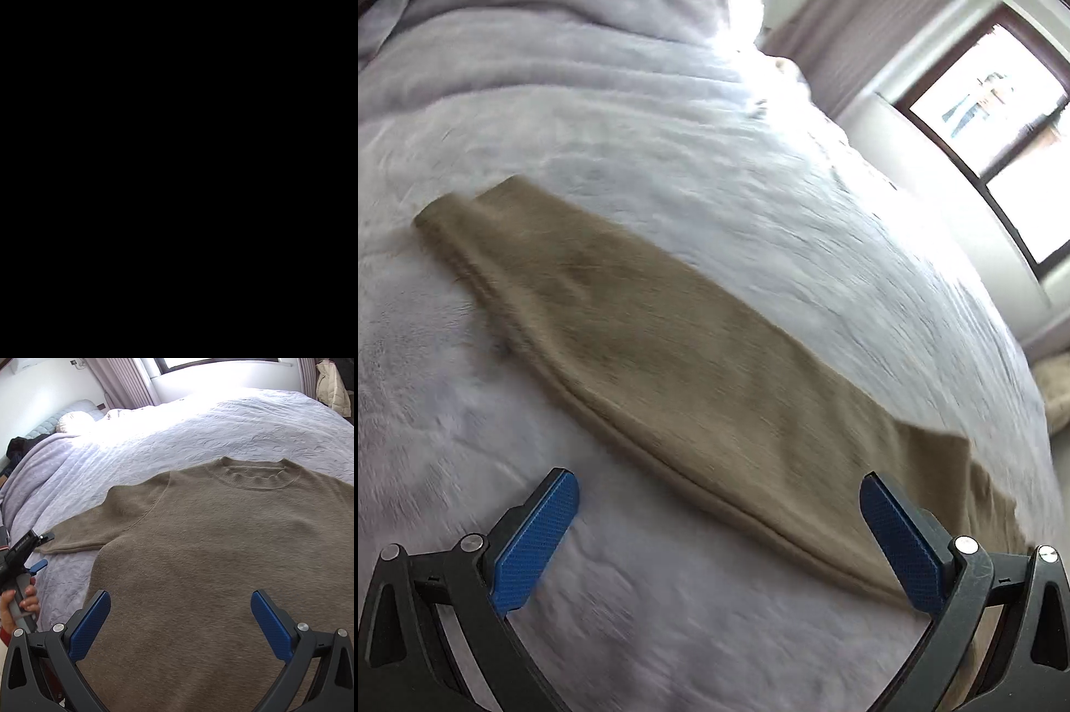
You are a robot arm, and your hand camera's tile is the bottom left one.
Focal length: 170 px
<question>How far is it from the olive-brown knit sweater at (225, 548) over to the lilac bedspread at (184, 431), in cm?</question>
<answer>47 centimeters</answer>
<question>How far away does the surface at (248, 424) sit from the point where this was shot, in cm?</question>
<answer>37 centimeters</answer>
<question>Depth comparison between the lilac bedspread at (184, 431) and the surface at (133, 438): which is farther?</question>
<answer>the surface at (133, 438)</answer>
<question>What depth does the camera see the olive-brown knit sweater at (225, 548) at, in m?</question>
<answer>0.19 meters</answer>
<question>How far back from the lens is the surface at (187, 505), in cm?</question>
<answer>26 centimeters</answer>
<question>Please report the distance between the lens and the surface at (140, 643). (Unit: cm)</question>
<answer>15 centimeters</answer>
